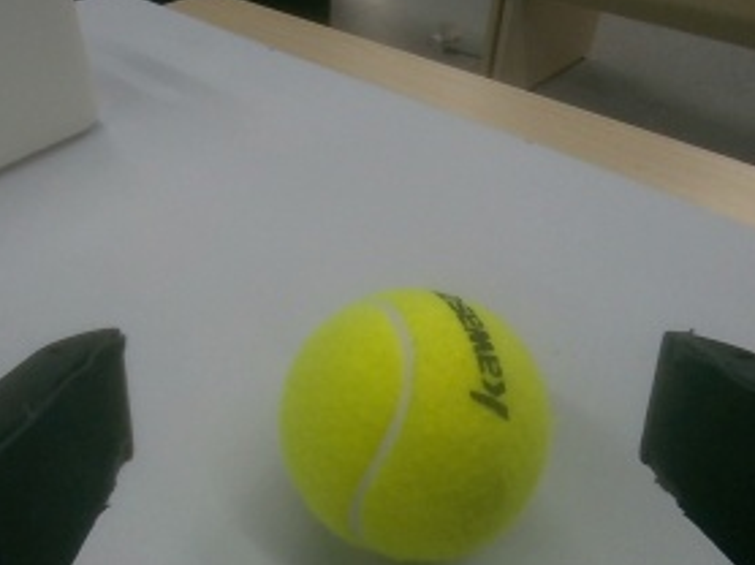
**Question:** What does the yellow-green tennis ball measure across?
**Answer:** 6.1 centimeters

